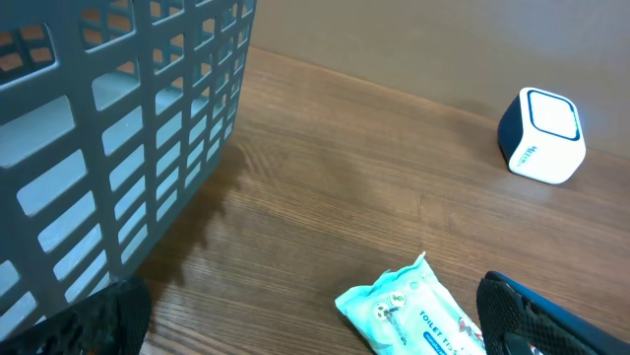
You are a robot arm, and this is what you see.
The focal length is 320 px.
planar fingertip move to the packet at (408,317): Right by 0.064 m, then down by 0.110 m
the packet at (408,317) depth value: 0.220 m
